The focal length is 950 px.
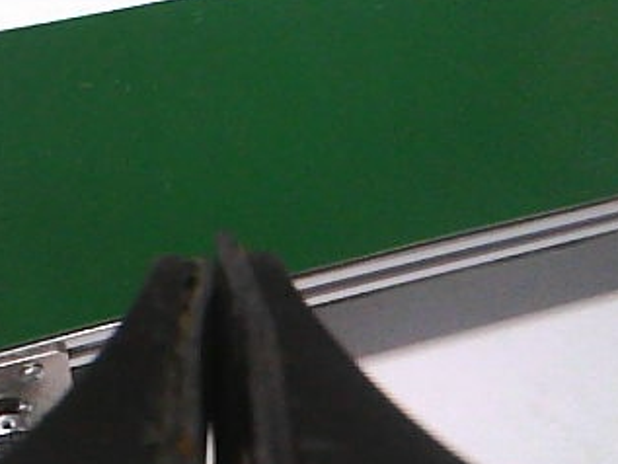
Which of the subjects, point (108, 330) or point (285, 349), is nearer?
point (285, 349)

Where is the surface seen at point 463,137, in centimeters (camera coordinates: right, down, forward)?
(5.8, -3.6, 37.1)

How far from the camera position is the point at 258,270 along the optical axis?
114mm

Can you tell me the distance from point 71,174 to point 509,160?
0.535 feet

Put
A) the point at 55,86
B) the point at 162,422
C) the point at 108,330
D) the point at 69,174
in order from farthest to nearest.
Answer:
the point at 55,86
the point at 69,174
the point at 108,330
the point at 162,422

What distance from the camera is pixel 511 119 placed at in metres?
0.38

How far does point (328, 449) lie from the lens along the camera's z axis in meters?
0.08

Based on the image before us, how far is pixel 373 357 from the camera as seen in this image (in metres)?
0.40

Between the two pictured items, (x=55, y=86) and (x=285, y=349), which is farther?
(x=55, y=86)

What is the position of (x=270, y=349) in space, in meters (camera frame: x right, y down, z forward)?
(-0.004, 0.011, 0.094)

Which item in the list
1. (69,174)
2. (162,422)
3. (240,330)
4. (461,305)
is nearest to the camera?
(162,422)

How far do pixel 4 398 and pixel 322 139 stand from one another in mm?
147

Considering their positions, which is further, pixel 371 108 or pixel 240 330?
pixel 371 108

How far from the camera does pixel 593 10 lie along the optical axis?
419 mm

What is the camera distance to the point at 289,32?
1.311 ft

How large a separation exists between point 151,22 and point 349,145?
10.4 cm

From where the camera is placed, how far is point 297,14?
40.6cm

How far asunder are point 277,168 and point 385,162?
40mm

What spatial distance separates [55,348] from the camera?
0.31m

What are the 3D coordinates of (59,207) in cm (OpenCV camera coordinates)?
(-9.0, -0.8, 33.9)

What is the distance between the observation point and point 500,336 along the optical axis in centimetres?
40.4

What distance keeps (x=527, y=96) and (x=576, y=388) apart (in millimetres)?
113

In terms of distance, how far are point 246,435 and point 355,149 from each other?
27.4 centimetres
